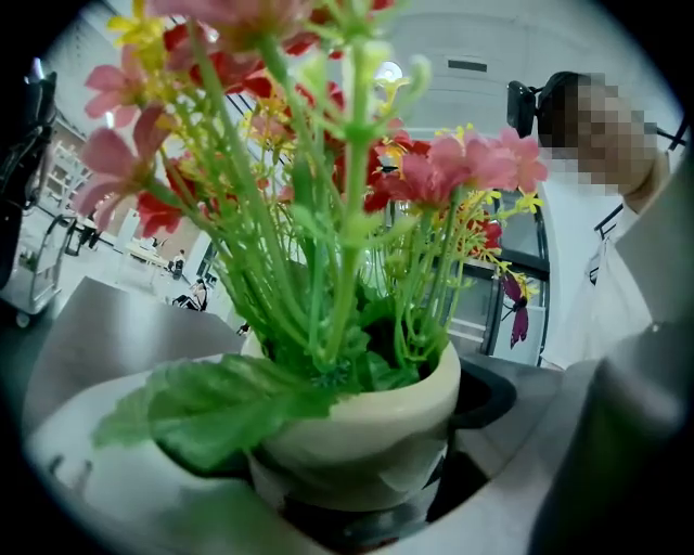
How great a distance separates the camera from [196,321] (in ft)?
2.278

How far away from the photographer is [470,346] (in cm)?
199.1
